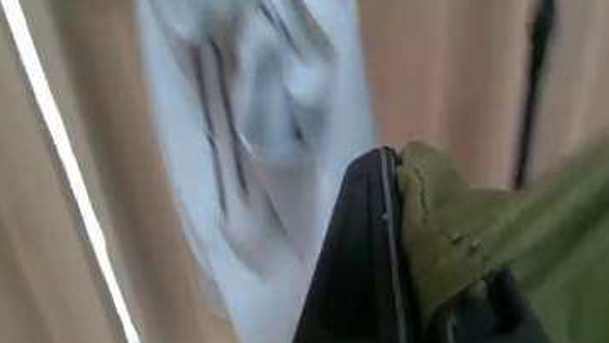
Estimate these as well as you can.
Operator: Please report the distance between the lens and the spot at pixel (438, 95). Roughly is fine. Tell me briefly.
Robot: Roughly 90 centimetres from the viewpoint.
Operator: the spot at pixel (4, 70) vs the spot at pixel (67, 211), which is further away
Tell me briefly.
Robot: the spot at pixel (67, 211)
Operator: Is the spot at pixel (577, 131) or is the spot at pixel (121, 29) the farther one from the camera? Tell me briefly.
Robot: The spot at pixel (577, 131), by depth.
Operator: From this vantage point, how far off is the spot at pixel (175, 342)? Roughly is fine. Answer in a sentence.
Robot: I'd say 105 centimetres.
